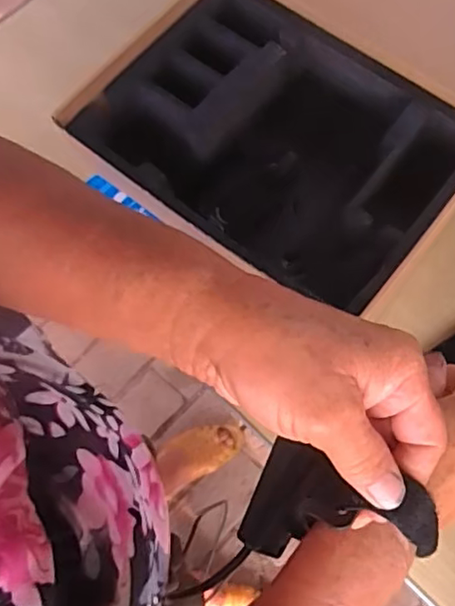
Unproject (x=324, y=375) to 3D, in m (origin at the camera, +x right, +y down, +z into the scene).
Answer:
(0.037, 0.027, 0.221)

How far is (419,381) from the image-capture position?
23.8 centimetres

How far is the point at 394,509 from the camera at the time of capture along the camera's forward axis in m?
0.242

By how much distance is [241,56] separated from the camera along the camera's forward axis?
62.1cm

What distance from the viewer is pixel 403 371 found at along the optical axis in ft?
0.769

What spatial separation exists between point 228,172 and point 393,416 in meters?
0.437

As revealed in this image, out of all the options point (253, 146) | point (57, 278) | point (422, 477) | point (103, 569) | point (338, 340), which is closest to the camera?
point (338, 340)

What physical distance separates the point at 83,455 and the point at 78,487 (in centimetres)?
2.0

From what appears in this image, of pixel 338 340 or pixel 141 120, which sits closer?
pixel 338 340

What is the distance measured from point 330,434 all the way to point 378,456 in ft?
0.094

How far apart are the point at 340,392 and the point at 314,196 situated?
0.440 m

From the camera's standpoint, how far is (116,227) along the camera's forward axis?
0.895 feet

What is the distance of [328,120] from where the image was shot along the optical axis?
0.623 metres

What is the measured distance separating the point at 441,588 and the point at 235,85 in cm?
52.3

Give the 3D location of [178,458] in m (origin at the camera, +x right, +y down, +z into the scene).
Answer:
(-0.091, 0.314, 1.249)

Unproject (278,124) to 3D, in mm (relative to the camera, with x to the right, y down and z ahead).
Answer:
(56, -190, 631)

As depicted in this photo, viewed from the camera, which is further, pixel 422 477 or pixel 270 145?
pixel 270 145

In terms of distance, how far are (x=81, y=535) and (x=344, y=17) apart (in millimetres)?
580

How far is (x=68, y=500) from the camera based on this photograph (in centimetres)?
34.8

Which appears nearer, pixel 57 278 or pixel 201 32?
pixel 57 278

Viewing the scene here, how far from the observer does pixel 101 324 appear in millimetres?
289

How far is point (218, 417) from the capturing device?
1325 millimetres

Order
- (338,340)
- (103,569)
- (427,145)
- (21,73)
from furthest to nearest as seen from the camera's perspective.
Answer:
(21,73) → (427,145) → (103,569) → (338,340)
